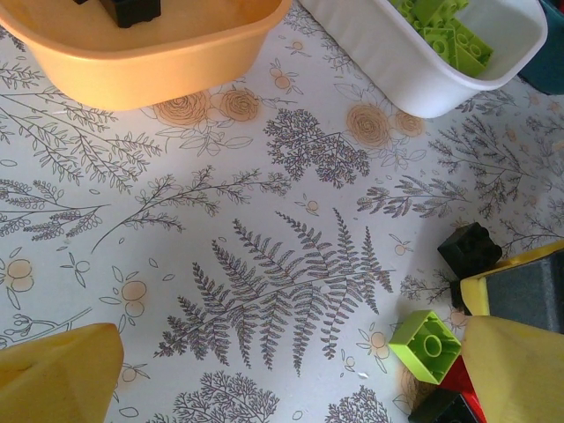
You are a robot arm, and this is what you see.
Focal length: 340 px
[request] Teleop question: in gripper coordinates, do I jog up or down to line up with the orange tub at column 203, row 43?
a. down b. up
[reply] b
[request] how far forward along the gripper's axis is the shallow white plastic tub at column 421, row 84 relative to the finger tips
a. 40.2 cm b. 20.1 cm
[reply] b
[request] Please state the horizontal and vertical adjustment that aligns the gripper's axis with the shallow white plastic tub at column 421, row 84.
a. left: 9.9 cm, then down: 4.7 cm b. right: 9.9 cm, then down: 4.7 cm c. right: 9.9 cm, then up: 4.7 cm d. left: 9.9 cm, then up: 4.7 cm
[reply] c
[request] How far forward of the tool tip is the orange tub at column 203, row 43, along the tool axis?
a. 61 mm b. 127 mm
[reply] b
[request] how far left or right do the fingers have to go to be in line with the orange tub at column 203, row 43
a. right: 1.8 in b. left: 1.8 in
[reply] b
